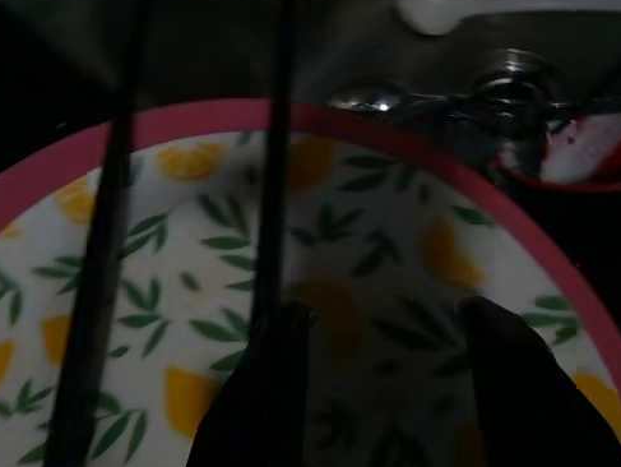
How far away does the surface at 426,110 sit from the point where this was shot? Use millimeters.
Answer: Approximately 442 mm.
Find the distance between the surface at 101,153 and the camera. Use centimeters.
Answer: About 15.9 cm.
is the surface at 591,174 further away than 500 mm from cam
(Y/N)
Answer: N.
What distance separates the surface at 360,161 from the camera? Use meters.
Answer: 0.144 m.
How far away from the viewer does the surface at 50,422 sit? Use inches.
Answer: The camera is 5.3 in from the surface at 50,422.
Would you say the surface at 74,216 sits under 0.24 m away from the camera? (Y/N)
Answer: Y.
